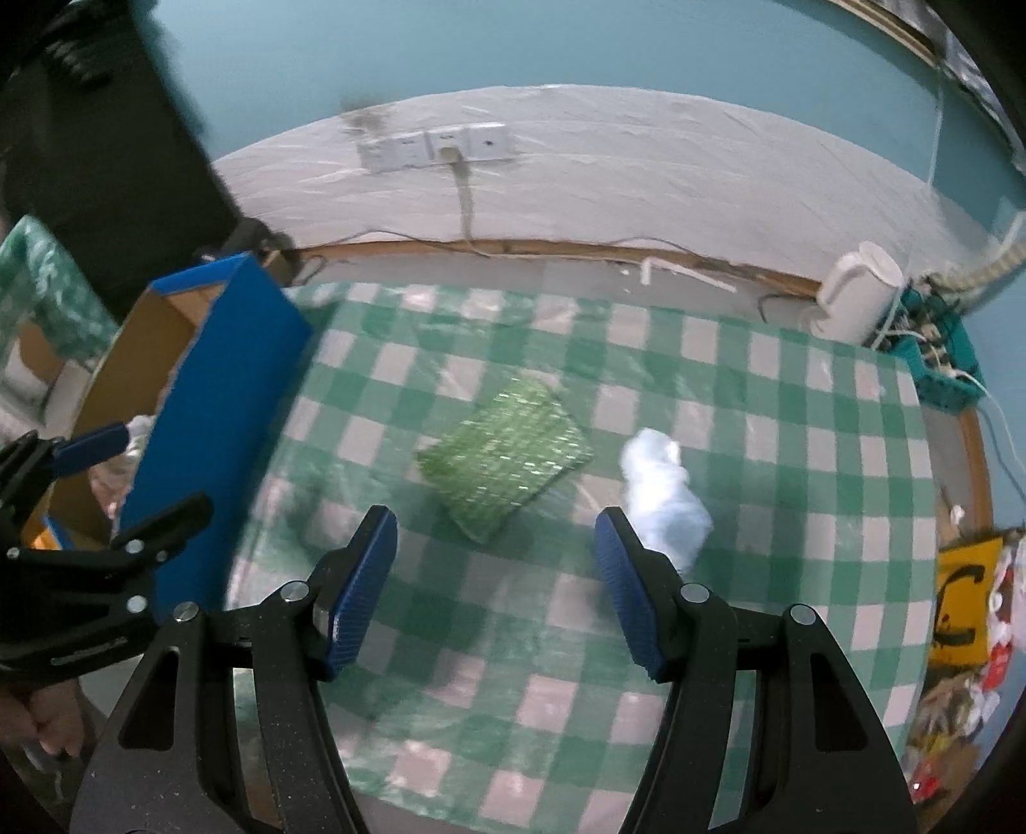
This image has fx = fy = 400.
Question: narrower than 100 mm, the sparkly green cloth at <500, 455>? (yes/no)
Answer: Yes

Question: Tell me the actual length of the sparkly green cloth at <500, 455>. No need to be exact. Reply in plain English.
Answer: It comes to about 104 mm.

